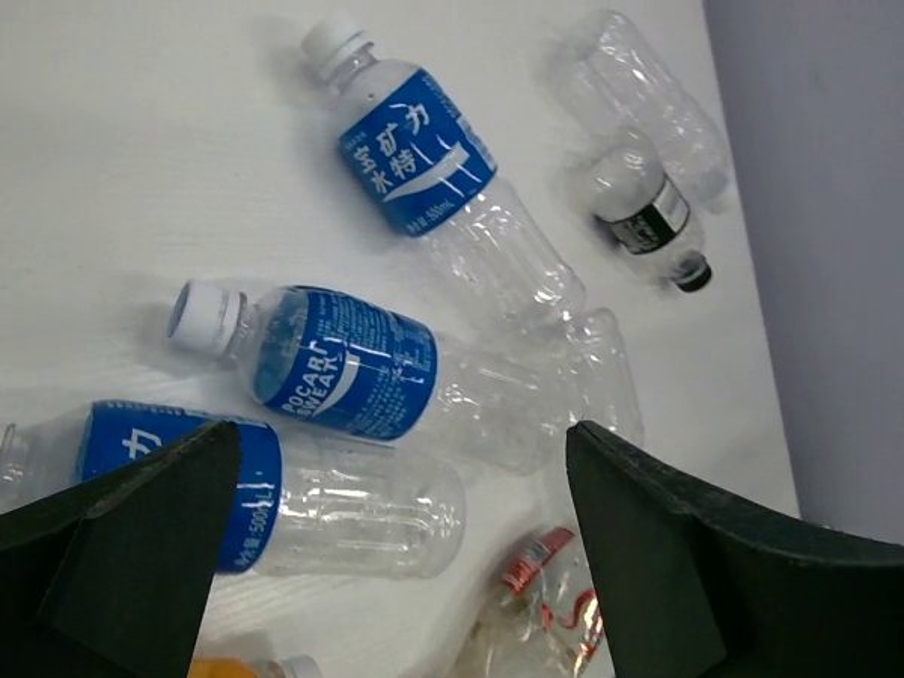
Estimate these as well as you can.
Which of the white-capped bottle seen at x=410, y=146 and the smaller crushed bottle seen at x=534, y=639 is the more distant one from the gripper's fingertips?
the smaller crushed bottle
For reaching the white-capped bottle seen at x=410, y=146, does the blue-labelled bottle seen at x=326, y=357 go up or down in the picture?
up
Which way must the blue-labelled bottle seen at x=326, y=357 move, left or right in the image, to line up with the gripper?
right
